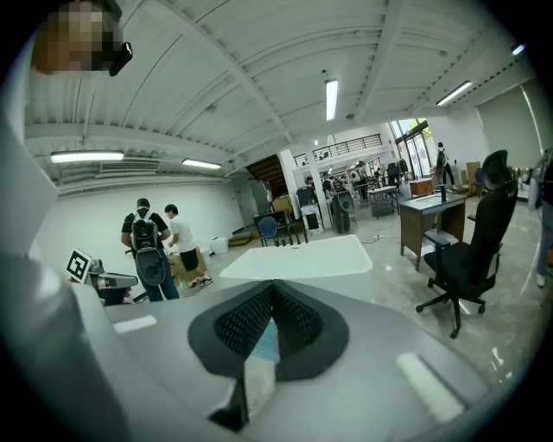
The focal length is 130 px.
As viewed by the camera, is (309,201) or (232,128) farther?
(309,201)

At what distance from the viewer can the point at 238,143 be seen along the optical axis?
3.15 metres

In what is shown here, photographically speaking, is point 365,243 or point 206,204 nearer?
point 365,243

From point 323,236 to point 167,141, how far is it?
391.8 centimetres

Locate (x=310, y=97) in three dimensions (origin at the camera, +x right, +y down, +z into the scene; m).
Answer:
(0.687, -2.307, 1.946)

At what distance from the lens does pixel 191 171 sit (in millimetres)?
3739

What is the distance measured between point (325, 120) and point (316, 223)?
2807mm

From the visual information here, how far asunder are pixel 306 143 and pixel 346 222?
250.4 cm

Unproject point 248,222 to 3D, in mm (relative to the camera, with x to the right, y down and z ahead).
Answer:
(-1214, 193, 5953)

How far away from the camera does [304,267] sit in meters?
1.13

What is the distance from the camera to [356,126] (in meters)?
2.95

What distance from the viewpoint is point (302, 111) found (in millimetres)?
2380

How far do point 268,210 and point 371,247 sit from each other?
3.26 metres

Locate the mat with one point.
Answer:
(268, 341)

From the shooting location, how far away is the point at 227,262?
10.570 ft

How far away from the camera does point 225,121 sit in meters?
2.10

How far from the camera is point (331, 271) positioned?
36.96 inches

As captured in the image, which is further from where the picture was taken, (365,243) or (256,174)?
(256,174)
